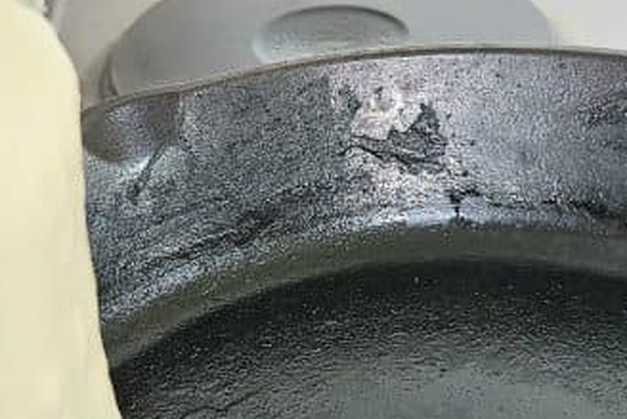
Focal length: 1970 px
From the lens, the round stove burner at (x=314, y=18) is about 66.2 centimetres away.
